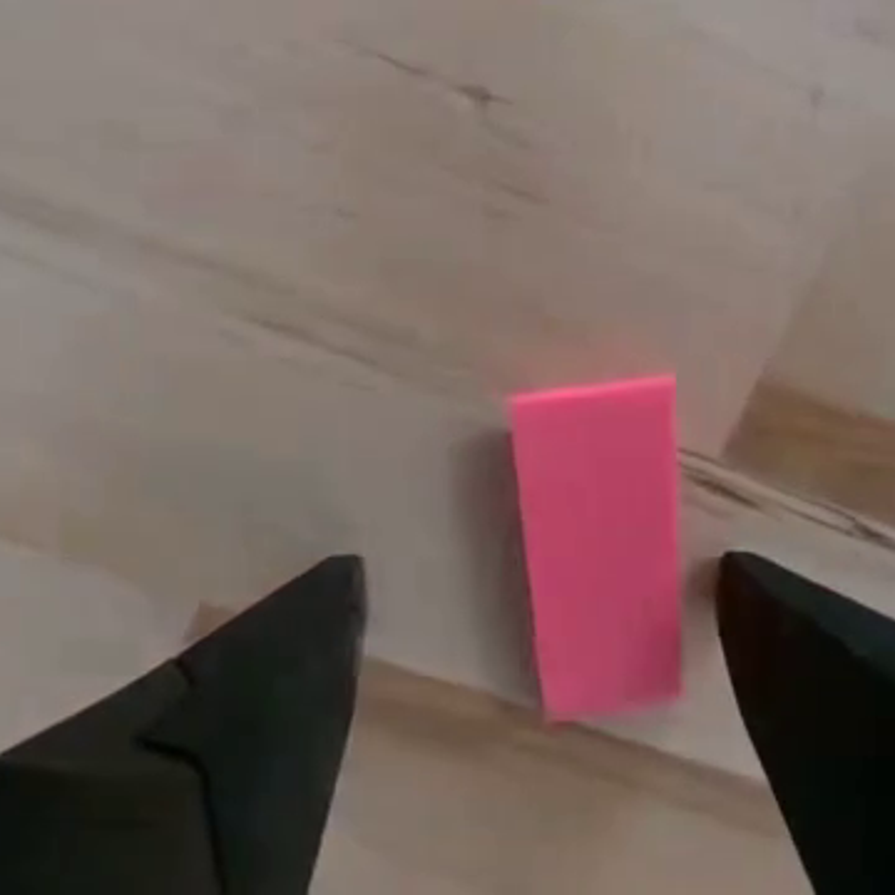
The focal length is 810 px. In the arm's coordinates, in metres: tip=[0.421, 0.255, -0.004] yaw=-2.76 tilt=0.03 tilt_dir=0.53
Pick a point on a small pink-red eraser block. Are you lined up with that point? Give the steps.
Small pink-red eraser block: at (592, 433)
Spot straight below the gripper: (550, 589)
Gap right in the picture: about 0.003 m
Gap up in the picture: about 0.025 m
Picture right, in the arm's axes = (cos(yaw), sin(yaw)) = (cos(-2.76), sin(-2.76)) = (-0.928, -0.372)
Picture up, in the arm's axes = (-sin(yaw), cos(yaw)) = (0.372, -0.928)
Move = gap right * picture right + gap up * picture up = 0.003 * (-0.928, -0.372) + 0.025 * (0.372, -0.928) = (0.007, -0.024) m
Target = tip + move = (0.421, 0.255) + (0.007, -0.024) = (0.428, 0.231) m
Distance to move = sqrt(0.007^2 + (-0.024)^2) = 0.025 m
Lined up (within 0.02 m)? 0.025 >= 0.02, so no
